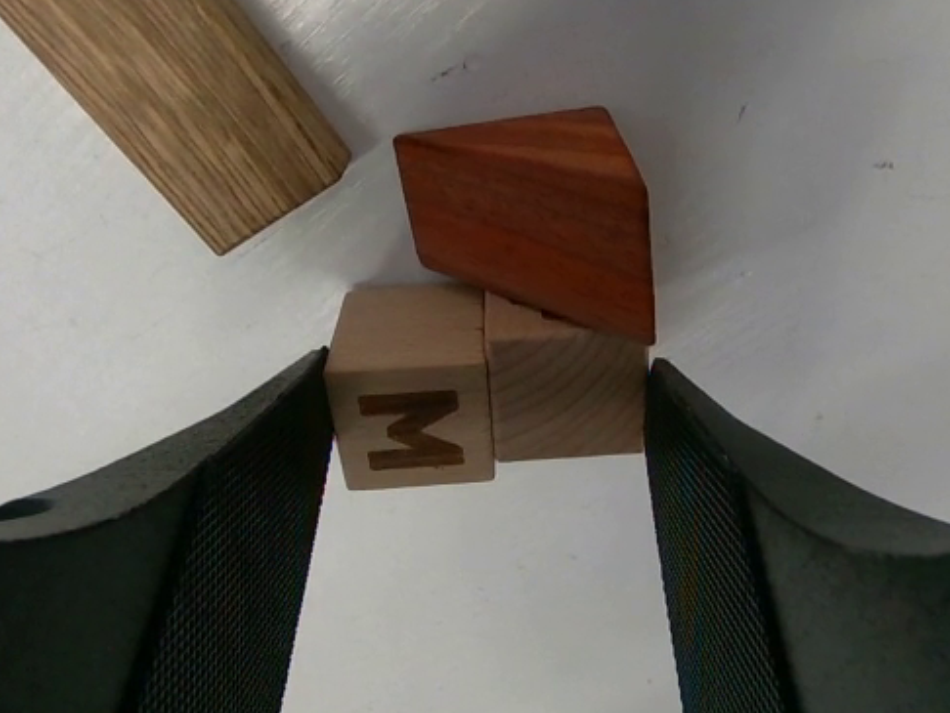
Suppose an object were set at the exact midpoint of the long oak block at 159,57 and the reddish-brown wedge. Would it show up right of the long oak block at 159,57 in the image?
yes

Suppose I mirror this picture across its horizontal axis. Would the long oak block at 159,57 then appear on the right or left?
left

